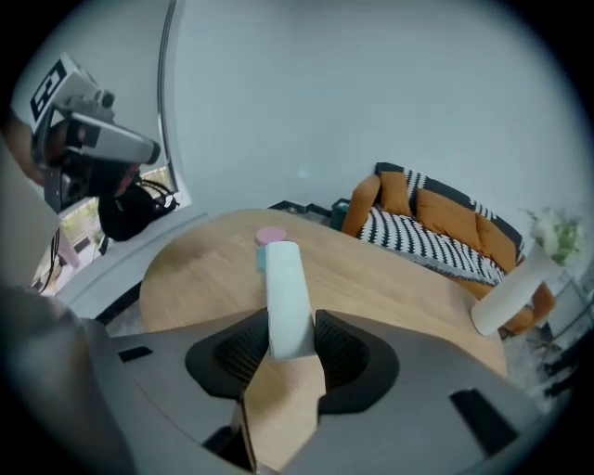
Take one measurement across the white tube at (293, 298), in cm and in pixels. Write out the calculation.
Actual span ≈ 3.4 cm
Edges: (266, 302), (309, 297)
Apparent span = √((309 − 266)² + (302 − 297)²) = 43 px
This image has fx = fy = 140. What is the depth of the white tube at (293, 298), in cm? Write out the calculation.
Distance = focal length × actual span ÷ apparent span = 140 × 3.4 ÷ 43 = 11.1 cm
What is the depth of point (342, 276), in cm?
29.1
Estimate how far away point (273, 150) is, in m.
1.06
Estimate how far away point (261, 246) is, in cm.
34.9
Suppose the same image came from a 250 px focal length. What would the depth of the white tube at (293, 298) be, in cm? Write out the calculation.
Distance = focal length × actual span ÷ apparent span = 250 × 3.4 ÷ 43 = 19.8 cm
